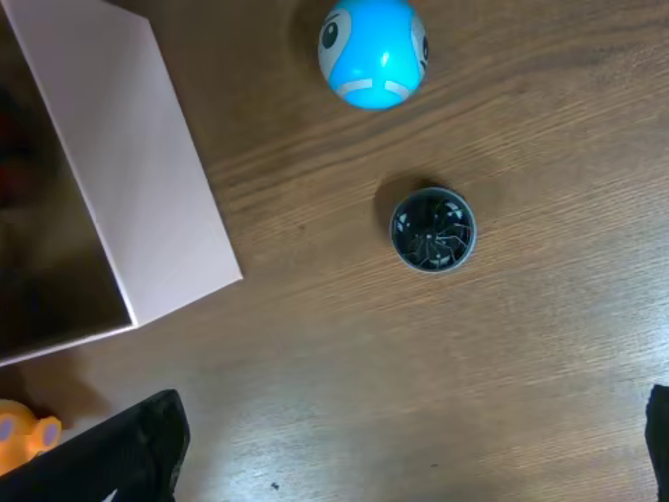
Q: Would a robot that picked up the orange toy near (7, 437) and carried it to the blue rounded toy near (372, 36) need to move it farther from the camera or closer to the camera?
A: Closer.
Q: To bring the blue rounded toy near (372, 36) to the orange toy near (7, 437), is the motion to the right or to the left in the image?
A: Left.
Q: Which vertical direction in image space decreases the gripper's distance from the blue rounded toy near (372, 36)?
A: Up.
